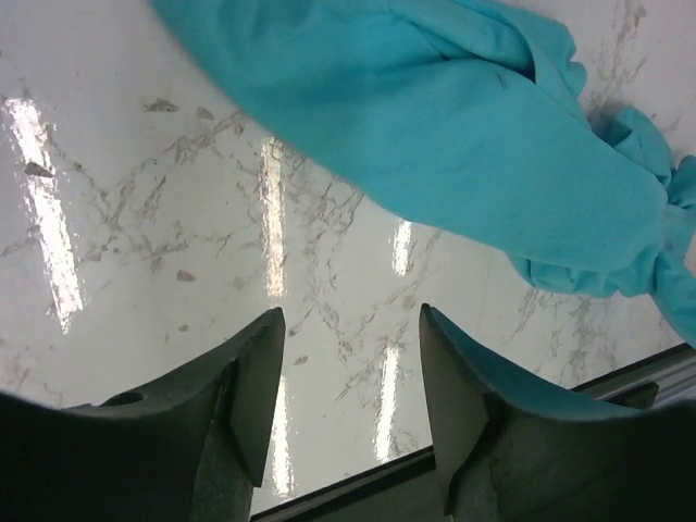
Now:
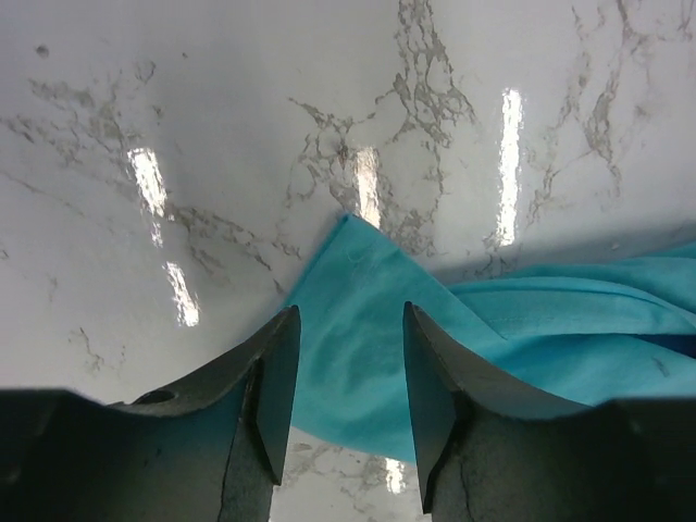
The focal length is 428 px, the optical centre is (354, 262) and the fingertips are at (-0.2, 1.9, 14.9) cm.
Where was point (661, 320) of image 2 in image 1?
[501, 38]
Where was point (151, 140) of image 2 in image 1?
out of view
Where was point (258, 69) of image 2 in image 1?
out of view
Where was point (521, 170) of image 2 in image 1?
out of view
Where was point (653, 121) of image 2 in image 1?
out of view
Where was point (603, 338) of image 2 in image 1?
[458, 60]
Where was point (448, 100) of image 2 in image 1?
out of view
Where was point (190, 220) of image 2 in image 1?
out of view
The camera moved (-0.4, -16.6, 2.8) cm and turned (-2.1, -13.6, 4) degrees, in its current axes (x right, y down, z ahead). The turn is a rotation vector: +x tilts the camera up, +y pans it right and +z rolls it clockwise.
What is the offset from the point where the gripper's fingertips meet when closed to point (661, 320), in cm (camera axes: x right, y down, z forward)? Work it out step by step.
Same point in image 1: (501, 38)
Lens distortion: small
Corrected for the turn = (501, 38) rotated by (2.1, 13.6, -4) degrees = (612, -26)
Parallax in y = -26 - 320 = -346 px
Pixels from centre = -26 - 262 = -288 px
Depth = (focal length * move down - pixels from centre * move ahead) / parallax = (428 * (-16.6) - (-288) * 2.8) / (-346) = (-7104.8 - (-806.4)) / (-346) = -6298.4 / (-346) = 18.2 cm
Right of the camera: about 13.3 cm
Down from the camera: about 2.5 cm
Offset = (right, down, depth) - fingertips = (13.3, 2.5, 18.2) - (-0.2, 1.9, 14.9) = (13.5, 0.6, 3.3) cm
Between the fingers? no
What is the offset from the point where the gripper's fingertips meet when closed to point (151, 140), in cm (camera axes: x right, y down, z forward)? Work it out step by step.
Same point in image 1: out of view, so can't triangulate
Estimated depth: about 13.1 cm
Right of the camera = (x - centre x) * depth / focal length = (151 - 354) * 13.1 / 428 = -6.2 cm
Down from the camera = (y - centre y) * depth / focal length = (140 - 262) * 13.1 / 428 = -3.7 cm
Offset = (right, down, depth) - fingertips = (-6.2, -3.7, 13.1) - (-0.2, 1.9, 14.9) = (-6.0, -5.6, -1.8) cm
Between the fingers? no
